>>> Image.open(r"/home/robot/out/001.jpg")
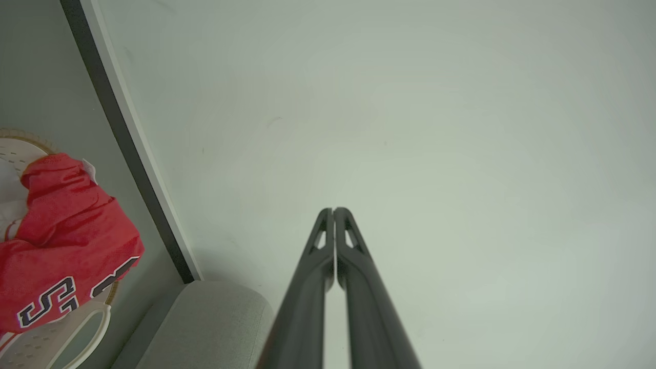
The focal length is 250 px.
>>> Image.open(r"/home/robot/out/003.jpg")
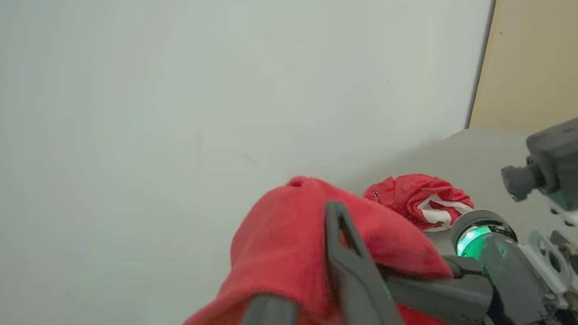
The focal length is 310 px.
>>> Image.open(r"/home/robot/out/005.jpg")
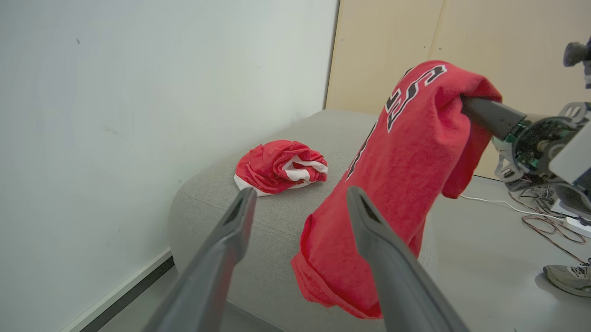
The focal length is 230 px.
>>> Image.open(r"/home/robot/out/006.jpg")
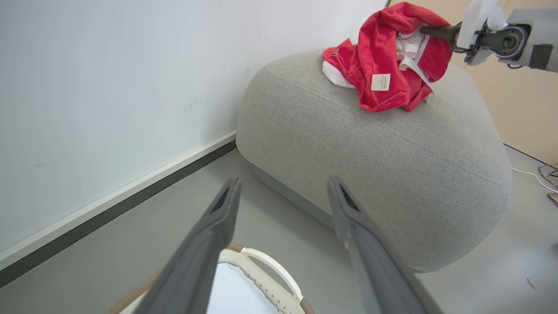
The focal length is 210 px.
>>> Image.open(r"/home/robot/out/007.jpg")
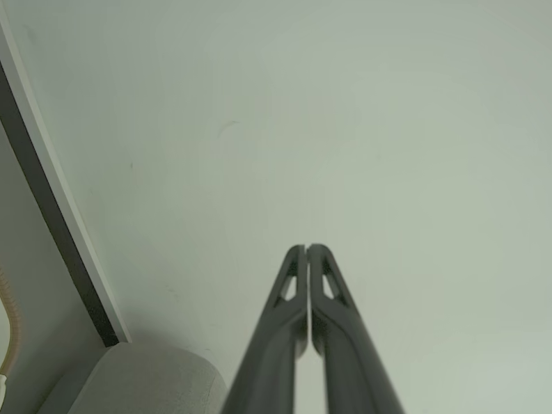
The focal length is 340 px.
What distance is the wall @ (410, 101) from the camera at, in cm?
50.9 centimetres
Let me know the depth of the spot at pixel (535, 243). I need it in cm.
60.7 centimetres
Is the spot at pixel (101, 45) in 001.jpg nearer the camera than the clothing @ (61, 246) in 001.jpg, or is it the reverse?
the clothing @ (61, 246) in 001.jpg
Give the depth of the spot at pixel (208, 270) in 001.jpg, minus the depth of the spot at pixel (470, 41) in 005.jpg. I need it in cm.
-35.5 centimetres
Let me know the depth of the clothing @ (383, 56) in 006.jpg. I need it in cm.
36.0 centimetres
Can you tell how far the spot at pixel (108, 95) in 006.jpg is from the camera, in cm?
35.3 centimetres
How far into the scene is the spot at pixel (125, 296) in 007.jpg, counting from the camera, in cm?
77.4 centimetres
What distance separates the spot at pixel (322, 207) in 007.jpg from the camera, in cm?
61.2 centimetres
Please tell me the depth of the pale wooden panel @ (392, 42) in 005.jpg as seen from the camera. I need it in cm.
133.8 centimetres
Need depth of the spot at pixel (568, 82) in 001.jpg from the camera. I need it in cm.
47.4 centimetres
